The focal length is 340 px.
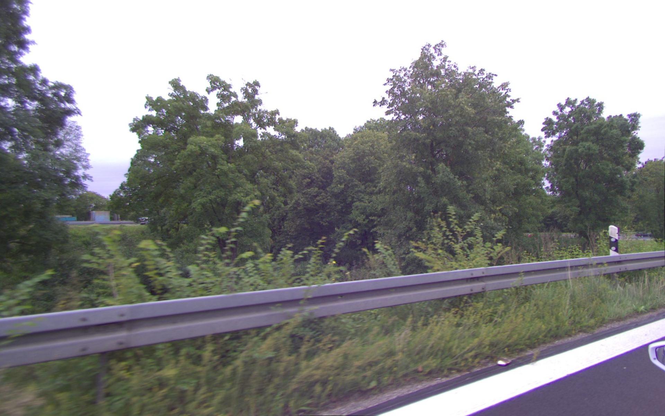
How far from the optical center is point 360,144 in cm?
3206

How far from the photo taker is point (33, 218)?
39.2 ft

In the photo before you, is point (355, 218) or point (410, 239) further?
point (355, 218)

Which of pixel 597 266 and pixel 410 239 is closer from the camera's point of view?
pixel 597 266

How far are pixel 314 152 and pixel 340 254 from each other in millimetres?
12446

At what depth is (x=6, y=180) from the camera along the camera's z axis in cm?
1160

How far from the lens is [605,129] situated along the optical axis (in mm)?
23762

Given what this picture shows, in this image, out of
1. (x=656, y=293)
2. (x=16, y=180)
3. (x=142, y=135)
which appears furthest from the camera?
(x=142, y=135)

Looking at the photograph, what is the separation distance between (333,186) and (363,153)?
5.61m

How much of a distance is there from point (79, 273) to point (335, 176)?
21179mm

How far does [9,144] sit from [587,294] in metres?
16.0

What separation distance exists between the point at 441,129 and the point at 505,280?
7.01 metres

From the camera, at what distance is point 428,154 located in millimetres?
11466

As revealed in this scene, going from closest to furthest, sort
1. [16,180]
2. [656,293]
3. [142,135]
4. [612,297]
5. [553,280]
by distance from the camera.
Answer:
1. [553,280]
2. [612,297]
3. [656,293]
4. [16,180]
5. [142,135]

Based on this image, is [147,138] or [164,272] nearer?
[147,138]

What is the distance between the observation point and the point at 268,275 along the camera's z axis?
26641 mm

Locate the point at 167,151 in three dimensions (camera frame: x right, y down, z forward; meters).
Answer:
(-8.51, -2.88, 17.28)

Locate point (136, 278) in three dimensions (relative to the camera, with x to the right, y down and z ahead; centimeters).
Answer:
(-1380, 456, 2372)

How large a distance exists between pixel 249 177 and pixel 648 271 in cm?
1644

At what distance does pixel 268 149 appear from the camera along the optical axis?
21730 millimetres

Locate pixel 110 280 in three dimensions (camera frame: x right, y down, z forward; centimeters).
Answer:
(-1515, 451, 2297)

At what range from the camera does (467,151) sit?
426 inches

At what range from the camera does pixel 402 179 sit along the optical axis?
41.9 ft
